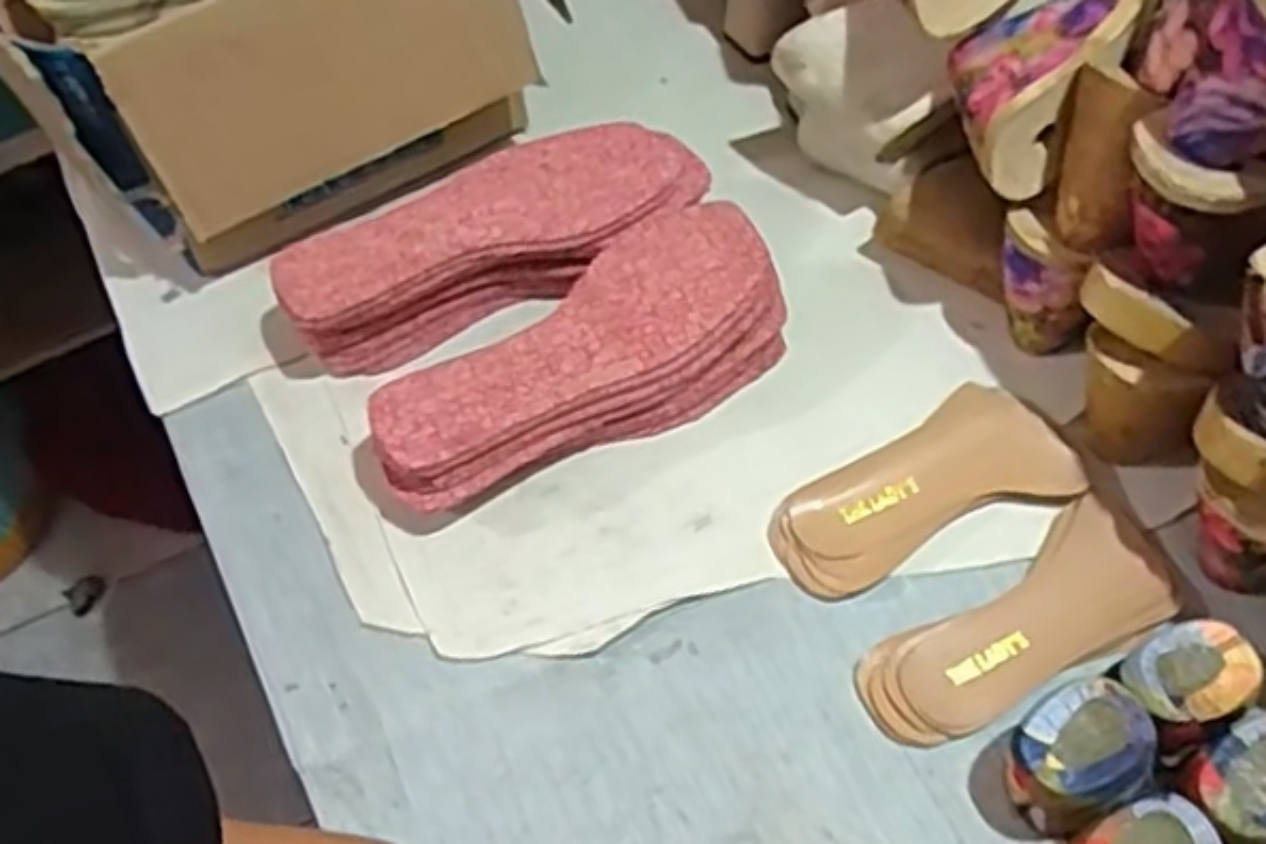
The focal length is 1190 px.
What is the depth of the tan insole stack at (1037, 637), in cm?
60.6
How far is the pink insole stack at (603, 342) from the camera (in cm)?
67.3
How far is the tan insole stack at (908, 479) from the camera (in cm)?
64.3
